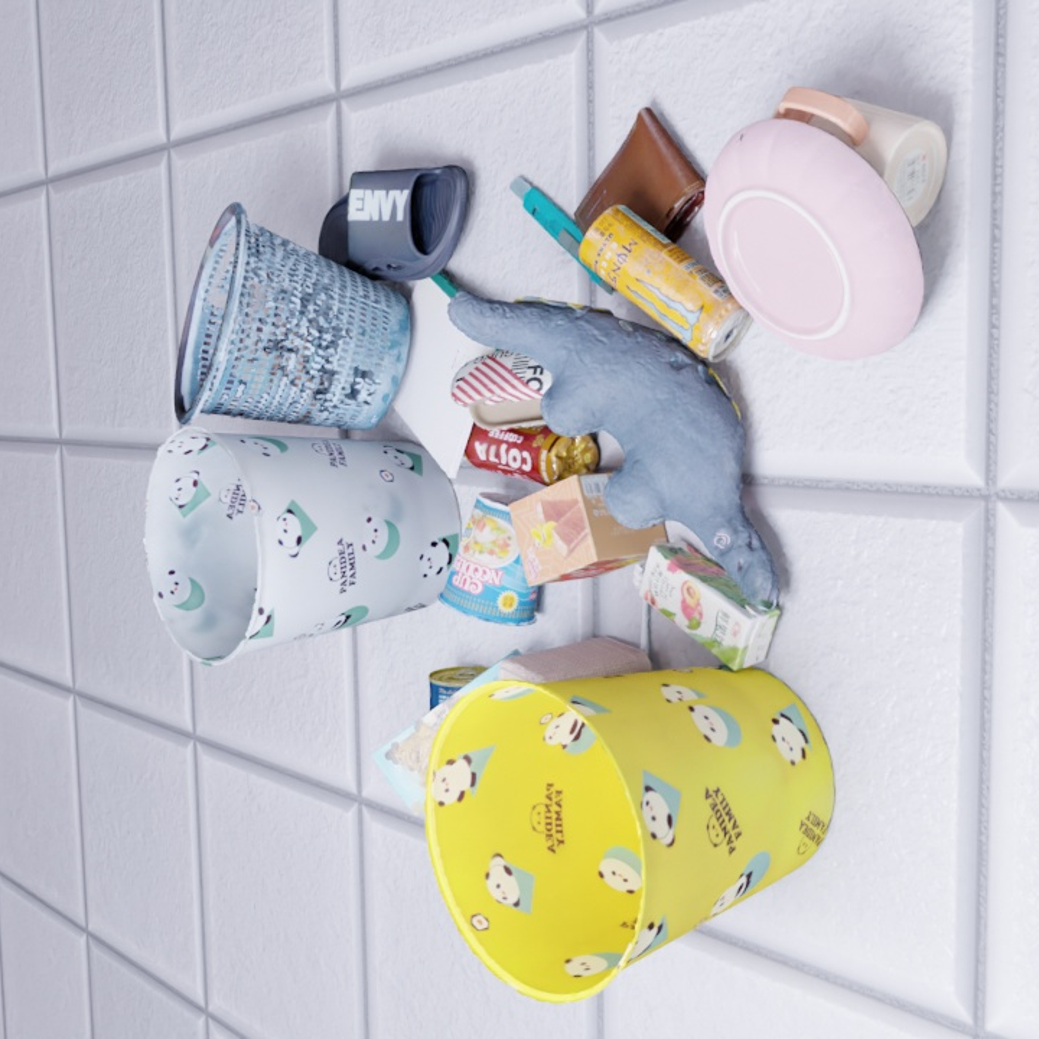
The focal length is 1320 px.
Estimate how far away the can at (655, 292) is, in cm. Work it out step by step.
Edge pixels: (589, 227), (739, 340)
True size ≈ 15.3 cm
Size in pixels = sqrt((739 - 589)^2 + (340 - 227)^2) = 188 px
Distance = focal length * true size / size in pixels = 1320 * 15.3 / 188 = 107.4 cm
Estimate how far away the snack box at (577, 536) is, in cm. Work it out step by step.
Edge pixels: (524, 574), (665, 528)
True size ≈ 13.0 cm
Size in pixels = sqrt((665 - 524)^2 + (574 - 528)^2) = 148 px
Distance = focal length * true size / size in pixels = 1320 * 13.0 / 148 = 115.9 cm
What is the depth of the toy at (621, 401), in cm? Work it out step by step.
Edge pixels: (524, 300), (778, 604)
True size ≈ 32.0 cm
Size in pixels = sqrt((778 - 524)^2 + (604 - 300)^2) = 396 px
Distance = focal length * true size / size in pixels = 1320 * 32.0 / 396 = 106.7 cm
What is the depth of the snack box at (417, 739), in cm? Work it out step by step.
Edge pixels: (500, 662), (411, 813)
True size ≈ 16.6 cm
Size in pixels = sqrt((500 - 411)^2 + (813 - 662)^2) = 175 px
Distance = focal length * true size / size in pixels = 1320 * 16.6 / 175 = 125.2 cm
